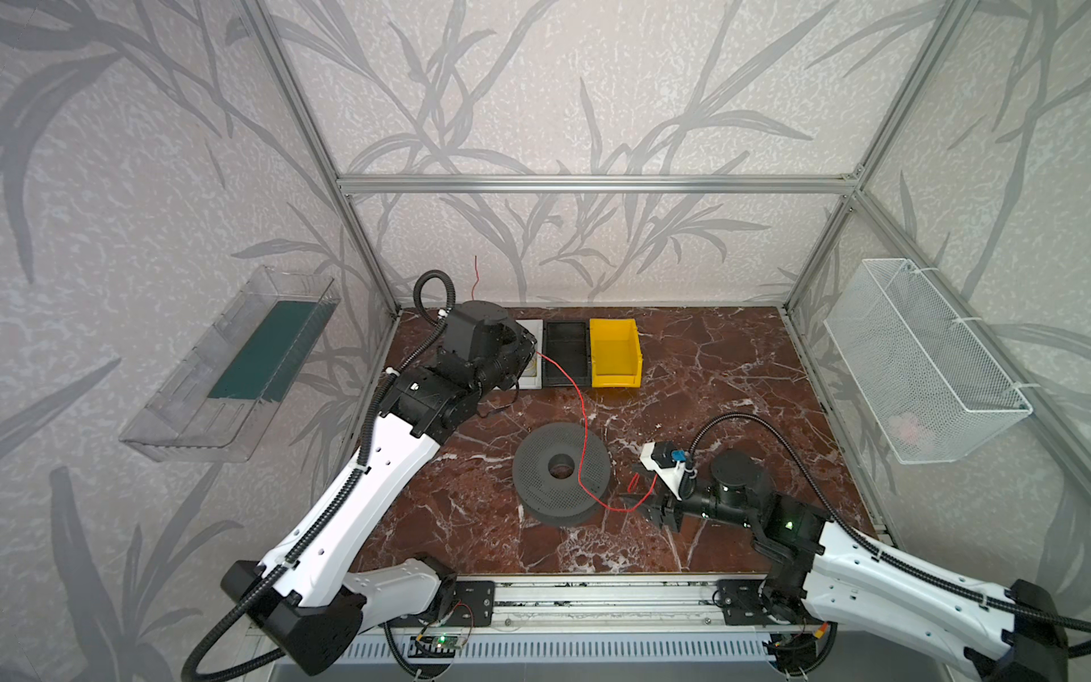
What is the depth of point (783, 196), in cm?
102.3
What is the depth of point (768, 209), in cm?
105.3
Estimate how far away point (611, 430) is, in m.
0.984
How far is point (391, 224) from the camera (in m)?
1.068
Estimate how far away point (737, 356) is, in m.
1.126
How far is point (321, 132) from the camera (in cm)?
88.3
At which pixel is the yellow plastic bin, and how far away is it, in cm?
(613, 344), 114.0 cm
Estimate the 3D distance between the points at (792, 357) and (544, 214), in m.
0.761
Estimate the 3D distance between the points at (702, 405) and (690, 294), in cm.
38.3
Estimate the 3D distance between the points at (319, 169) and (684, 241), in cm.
88.4
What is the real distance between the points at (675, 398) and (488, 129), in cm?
75.1
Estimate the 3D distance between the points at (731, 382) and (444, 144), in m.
0.885
